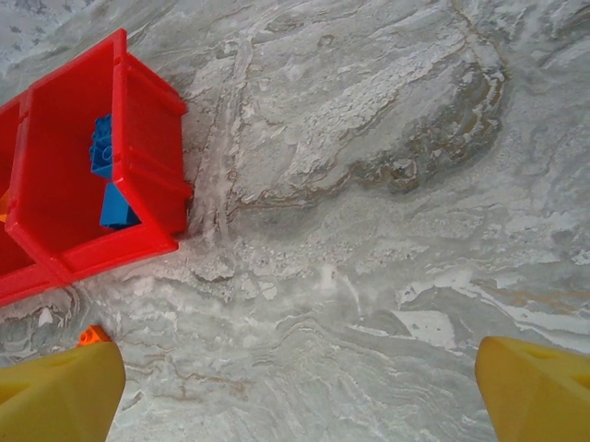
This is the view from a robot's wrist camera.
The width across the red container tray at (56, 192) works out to five inches.
